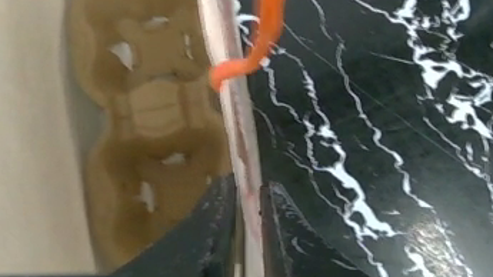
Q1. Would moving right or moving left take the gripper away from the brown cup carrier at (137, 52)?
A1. right

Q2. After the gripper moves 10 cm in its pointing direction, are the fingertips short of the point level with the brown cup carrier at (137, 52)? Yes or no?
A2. yes

